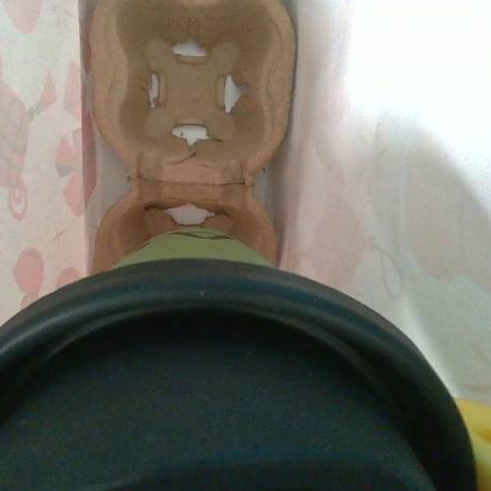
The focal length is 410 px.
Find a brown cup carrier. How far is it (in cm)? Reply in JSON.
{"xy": [246, 35], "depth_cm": 21.2}
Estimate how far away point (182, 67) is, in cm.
23.3
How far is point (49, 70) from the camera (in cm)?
17.0
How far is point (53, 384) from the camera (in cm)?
5.6
